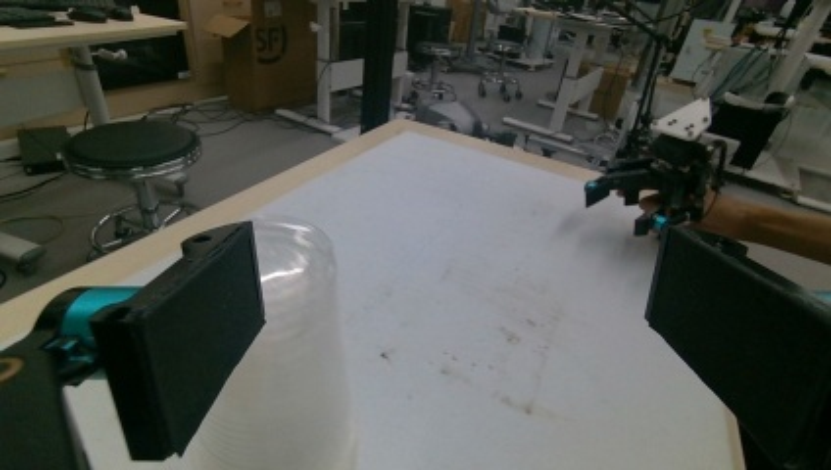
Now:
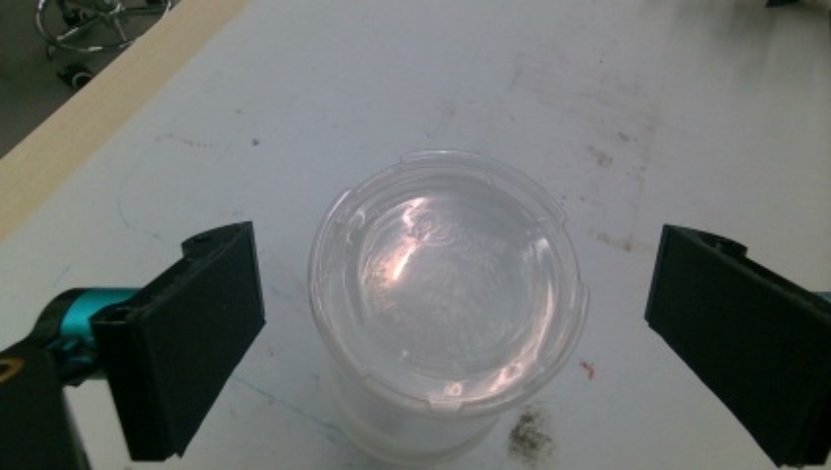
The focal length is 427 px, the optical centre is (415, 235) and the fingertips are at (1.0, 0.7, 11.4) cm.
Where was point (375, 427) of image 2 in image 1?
out of view
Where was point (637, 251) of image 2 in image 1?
[537, 415]
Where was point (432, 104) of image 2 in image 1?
[373, 287]
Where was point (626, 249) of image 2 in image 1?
[526, 412]
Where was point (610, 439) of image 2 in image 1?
out of view
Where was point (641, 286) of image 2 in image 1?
[541, 445]
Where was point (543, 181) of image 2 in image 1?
[457, 350]
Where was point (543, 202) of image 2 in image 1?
[455, 367]
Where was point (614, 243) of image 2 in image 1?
[516, 406]
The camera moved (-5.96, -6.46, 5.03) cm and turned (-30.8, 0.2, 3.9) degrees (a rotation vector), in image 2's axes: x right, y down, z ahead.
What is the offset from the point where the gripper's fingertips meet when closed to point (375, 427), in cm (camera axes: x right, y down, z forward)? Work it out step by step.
Same point in image 1: out of view, so can't triangulate
Depth ≈ 22.3 cm
Right of the camera = (x − centre x) × depth ÷ focal length = (375 − 415) × 22.3 ÷ 427 = -2.1 cm
Down from the camera = (y − centre y) × depth ÷ focal length = (427 − 235) × 22.3 ÷ 427 = 10.0 cm
From the fingertips = (right, down, depth) − fingertips = (-2.1, 10.0, 22.3) − (1.0, 0.7, 11.4) = (-3.1, 9.3, 10.9) cm
Would closing now pinch that exact spot? no
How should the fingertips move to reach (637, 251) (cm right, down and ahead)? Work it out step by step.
Same point in image 1: (537, 415)
Lens distortion: small
Corrected for the turn = (537, 415) rotated by (30.8, -0.2, -3.9) degrees = (531, 168)
Shift in x = 531 − 637 = -106 px
Pixels from centre = 531 − 415 = 116 px
Depth = (focal length × move right − pixels from centre × move ahead) ÷ shift = (427 × (-5.96) − 116 × 5.03) ÷ (-106) = (-2544.92 − 583.48) ÷ (-106) = -3128.4 ÷ (-106) = 29.5 cm
Right of the camera = (x − centre x) × depth ÷ focal length = (637 − 415) × 29.5 ÷ 427 = 15.3 cm
Down from the camera = (y − centre y) × depth ÷ focal length = (251 − 235) × 29.5 ÷ 427 = 1.1 cm
From the fingertips = (right, down, depth) − fingertips = (15.3, 1.1, 29.5) − (1.0, 0.7, 11.4) = (14.3, 0.4, 18.1) cm
Would closing now pinch that exact spot? no
